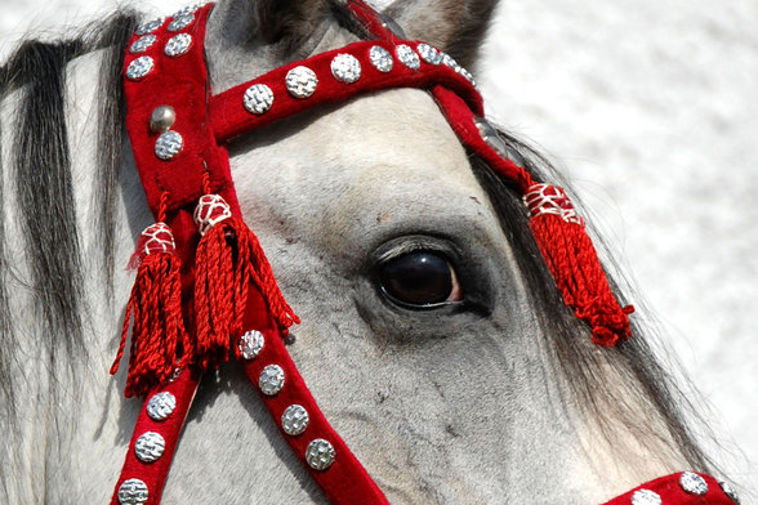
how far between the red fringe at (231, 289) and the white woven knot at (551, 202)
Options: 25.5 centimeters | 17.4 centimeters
17.4 centimeters
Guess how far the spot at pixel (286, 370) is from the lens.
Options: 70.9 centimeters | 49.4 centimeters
70.9 centimeters
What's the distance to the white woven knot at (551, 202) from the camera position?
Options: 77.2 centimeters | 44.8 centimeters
77.2 centimeters
